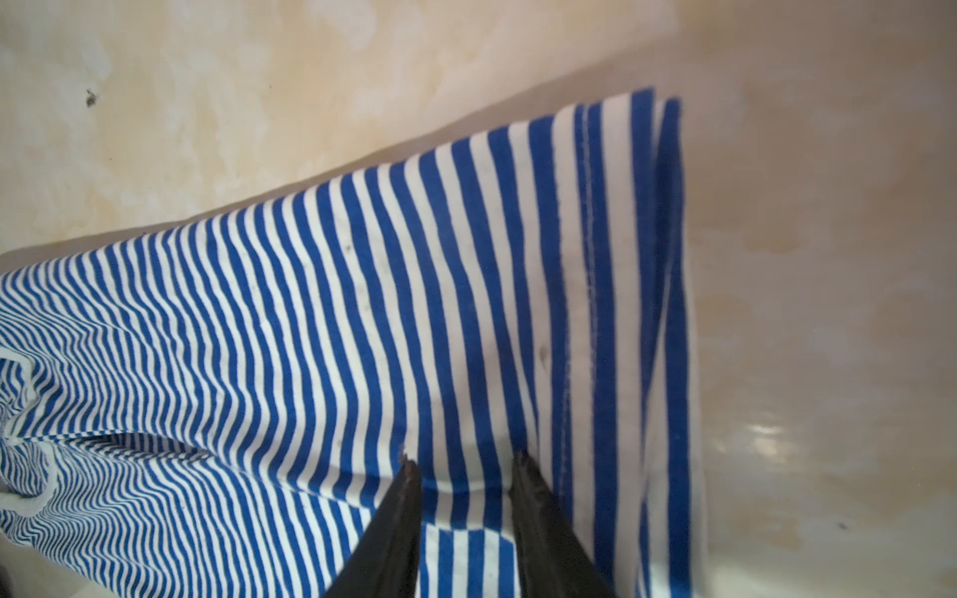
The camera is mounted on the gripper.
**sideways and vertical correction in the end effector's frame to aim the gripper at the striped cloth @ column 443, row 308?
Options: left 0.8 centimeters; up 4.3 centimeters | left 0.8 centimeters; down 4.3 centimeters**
left 0.8 centimeters; up 4.3 centimeters

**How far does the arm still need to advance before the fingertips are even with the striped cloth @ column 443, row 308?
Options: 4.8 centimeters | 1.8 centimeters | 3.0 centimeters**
1.8 centimeters

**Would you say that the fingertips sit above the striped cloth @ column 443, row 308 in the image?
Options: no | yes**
no

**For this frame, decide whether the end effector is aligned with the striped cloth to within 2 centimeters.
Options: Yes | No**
No

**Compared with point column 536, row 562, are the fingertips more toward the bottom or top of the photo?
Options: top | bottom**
top

